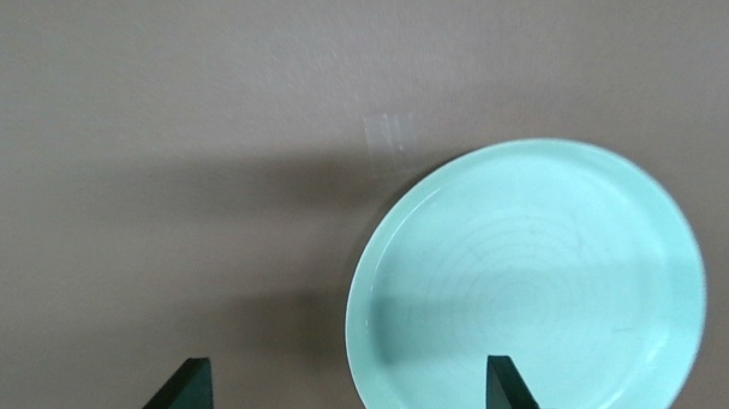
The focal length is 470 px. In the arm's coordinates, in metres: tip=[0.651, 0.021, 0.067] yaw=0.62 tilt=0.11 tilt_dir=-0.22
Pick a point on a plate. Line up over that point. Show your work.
Plate: at (526, 301)
Where the gripper would land: (347, 287)
Gap right in the picture ≈ 0.096 m
Gap up in the picture ≈ -0.013 m
Picture right, in the arm's axes = (cos(yaw), sin(yaw)) = (cos(0.62), sin(0.62)) = (0.814, 0.581)
Picture up, in the arm's axes = (-sin(yaw), cos(yaw)) = (-0.581, 0.814)
Move = gap right · picture right + gap up · picture up = 0.096 · (0.814, 0.581) + (-0.013) · (-0.581, 0.814) = (0.086, 0.045) m
Goal = tip + move = (0.651, 0.021) + (0.086, 0.045) = (0.737, 0.066) m
Distance to move = √(0.086² + 0.045²) = 0.097 m
Lined up before the move (within 0.02 m)? 0.097 ≥ 0.02, so no
